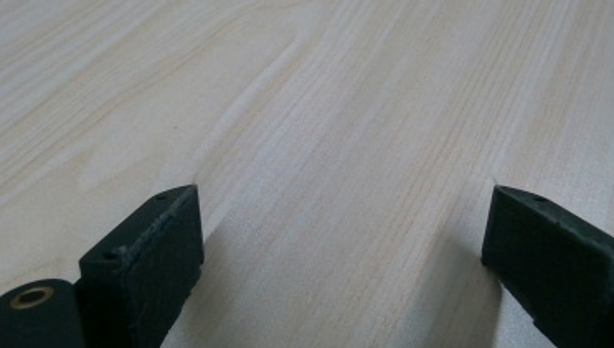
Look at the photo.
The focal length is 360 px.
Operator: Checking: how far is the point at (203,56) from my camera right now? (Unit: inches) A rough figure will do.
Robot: About 6 inches
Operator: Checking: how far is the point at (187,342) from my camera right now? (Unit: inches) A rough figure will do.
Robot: About 4 inches
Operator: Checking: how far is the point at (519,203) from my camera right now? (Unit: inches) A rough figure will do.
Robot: About 3 inches
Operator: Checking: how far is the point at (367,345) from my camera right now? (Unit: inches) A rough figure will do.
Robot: About 4 inches
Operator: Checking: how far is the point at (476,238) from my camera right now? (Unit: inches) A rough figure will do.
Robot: About 4 inches
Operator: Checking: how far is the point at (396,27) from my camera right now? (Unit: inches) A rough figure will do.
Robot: About 6 inches
